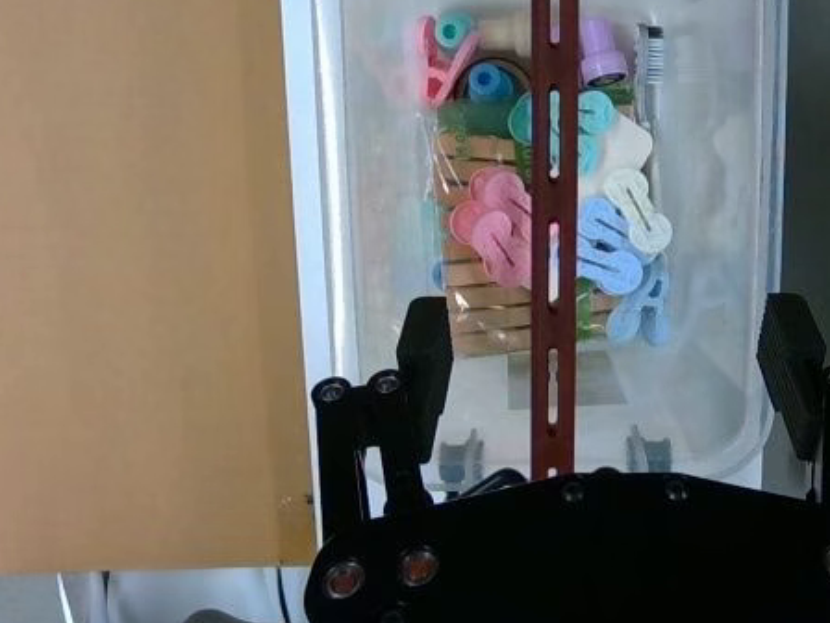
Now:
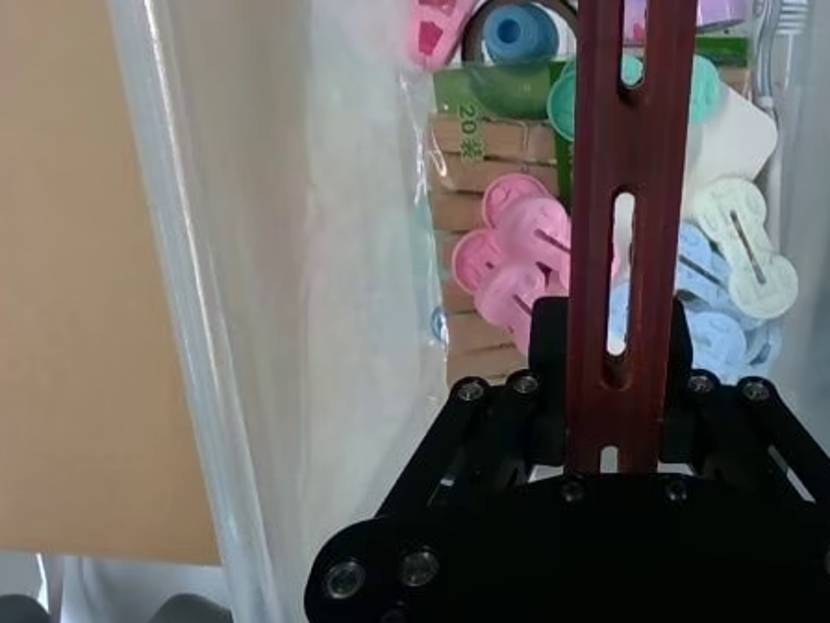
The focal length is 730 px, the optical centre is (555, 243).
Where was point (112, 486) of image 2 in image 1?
[130, 495]
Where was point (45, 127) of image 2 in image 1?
[51, 151]
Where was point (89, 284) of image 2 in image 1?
[99, 295]
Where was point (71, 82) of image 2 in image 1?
[73, 107]
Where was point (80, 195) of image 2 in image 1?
[86, 211]
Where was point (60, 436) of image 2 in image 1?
[78, 449]
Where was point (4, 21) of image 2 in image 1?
[11, 59]
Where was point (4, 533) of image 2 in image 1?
[30, 554]
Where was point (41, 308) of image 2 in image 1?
[55, 324]
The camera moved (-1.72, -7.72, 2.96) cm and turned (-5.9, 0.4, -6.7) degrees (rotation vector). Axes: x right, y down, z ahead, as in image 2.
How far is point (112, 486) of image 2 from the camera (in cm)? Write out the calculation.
In image 1: (130, 495)
Lens distortion: small
Without the rotation = (130, 495) rotated by (5.9, -0.4, 6.7) degrees = (113, 365)
Shift in y = 365 - 486 = -121 px
Pixels from centre = 365 - 243 = 122 px
Depth = (focal length * move down - pixels from centre * move ahead) / shift = (730 * (-7.72) - 122 * 2.96) / (-121) = (-5635.6 - 361.12) / (-121) = -5996.72 / (-121) = 49.6 cm
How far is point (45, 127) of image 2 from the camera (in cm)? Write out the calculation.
In image 1: (51, 151)
Lens distortion: small
Without the rotation = (51, 151) rotated by (5.9, -0.4, 6.7) degrees = (51, 12)
Shift in y = 12 - 127 = -115 px
Pixels from centre = 12 - 243 = -231 px
Depth = (focal length * move down - pixels from centre * move ahead) / shift = (730 * (-7.72) - (-231) * 2.96) / (-115) = (-5635.6 - (-683.76)) / (-115) = -4951.84 / (-115) = 43.1 cm
